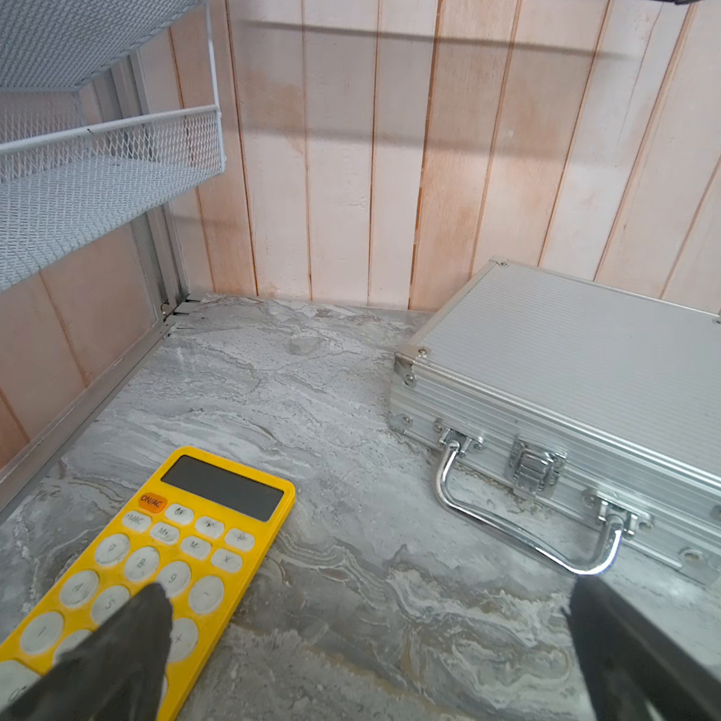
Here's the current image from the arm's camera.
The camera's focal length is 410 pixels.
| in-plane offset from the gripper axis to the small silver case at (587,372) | Right by 0.139 m, down by 0.034 m. |
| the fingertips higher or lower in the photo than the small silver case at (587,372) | Lower. |
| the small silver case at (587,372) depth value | 0.263 m. |
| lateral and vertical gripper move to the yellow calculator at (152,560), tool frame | Left by 0.111 m, down by 0.087 m. |
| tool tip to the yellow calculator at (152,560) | 0.162 m. |
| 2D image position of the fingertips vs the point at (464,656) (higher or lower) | Higher. |
